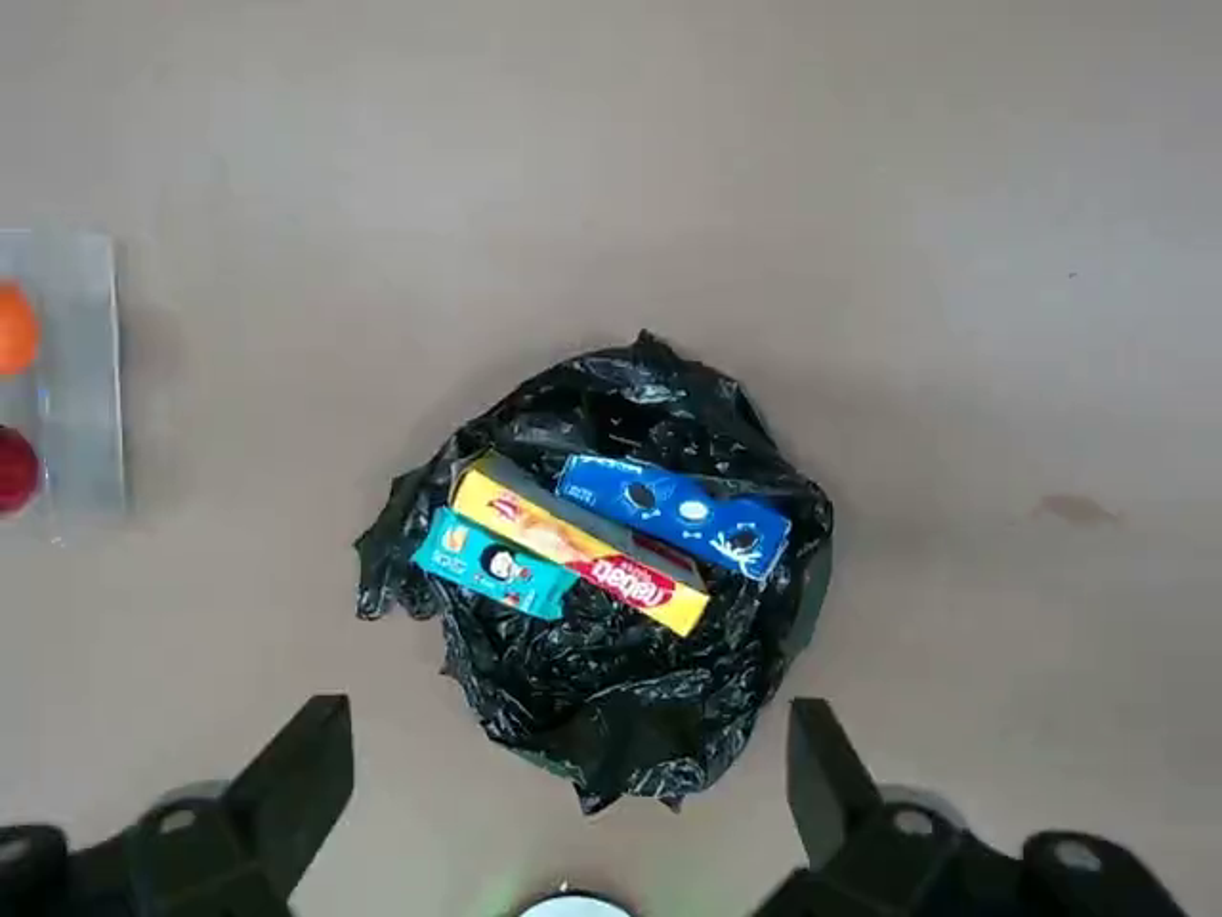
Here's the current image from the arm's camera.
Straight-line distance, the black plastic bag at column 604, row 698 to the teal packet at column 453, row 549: 0.187 meters.
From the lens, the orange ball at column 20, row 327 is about 0.531 meters away.
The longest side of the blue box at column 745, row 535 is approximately 0.175 meters.
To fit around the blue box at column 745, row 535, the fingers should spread 0.053 meters.
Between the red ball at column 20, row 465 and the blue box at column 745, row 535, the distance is 0.547 meters.
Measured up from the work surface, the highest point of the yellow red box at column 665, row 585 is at 0.096 meters.
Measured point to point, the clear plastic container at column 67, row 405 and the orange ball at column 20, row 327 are 0.087 meters apart.
